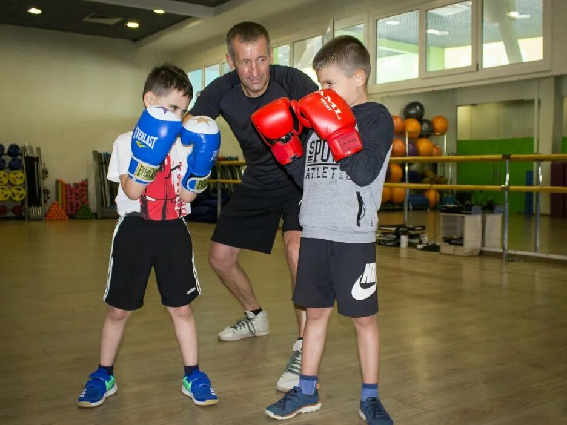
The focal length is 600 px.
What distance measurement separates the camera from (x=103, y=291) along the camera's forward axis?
3.85 metres

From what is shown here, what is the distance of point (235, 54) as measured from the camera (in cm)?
238

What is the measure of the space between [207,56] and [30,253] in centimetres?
726

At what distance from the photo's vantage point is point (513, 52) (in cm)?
700

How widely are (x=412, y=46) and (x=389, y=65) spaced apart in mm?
474

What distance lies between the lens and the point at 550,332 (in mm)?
2864

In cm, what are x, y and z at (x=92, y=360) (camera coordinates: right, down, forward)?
(-77, 59, 240)

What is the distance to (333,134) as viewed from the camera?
171 centimetres

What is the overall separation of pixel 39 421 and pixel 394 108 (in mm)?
7704

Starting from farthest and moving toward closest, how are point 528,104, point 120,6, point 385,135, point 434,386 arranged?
point 120,6, point 528,104, point 434,386, point 385,135

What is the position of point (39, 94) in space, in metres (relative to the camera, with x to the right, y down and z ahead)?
(-4.78, -2.32, 11.73)

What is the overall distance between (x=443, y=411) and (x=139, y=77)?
12152 millimetres

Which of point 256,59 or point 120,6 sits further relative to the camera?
point 120,6

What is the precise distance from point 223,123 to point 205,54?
1.43m

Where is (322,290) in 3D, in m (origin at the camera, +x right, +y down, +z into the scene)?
(0.12, 0.24, 1.84)

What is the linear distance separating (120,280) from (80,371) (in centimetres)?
54

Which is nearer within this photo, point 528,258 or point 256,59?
point 256,59

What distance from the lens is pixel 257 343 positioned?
2.69 m

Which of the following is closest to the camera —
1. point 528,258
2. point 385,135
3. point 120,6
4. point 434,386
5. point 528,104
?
point 385,135

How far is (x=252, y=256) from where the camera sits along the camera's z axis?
5.60 meters

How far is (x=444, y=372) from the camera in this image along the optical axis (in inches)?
89.3

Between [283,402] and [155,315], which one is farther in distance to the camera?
[155,315]

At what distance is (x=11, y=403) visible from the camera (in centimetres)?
192
